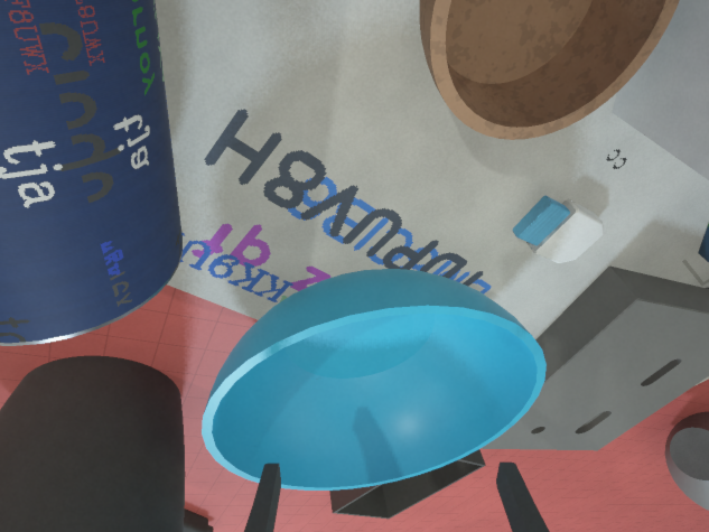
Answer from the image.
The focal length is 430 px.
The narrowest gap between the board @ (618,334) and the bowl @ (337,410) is 3.7 cm.
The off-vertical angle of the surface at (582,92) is 6 degrees.
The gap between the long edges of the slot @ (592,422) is 1.0 cm.
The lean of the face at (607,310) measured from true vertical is 0 degrees.
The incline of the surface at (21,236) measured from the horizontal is 15 degrees.
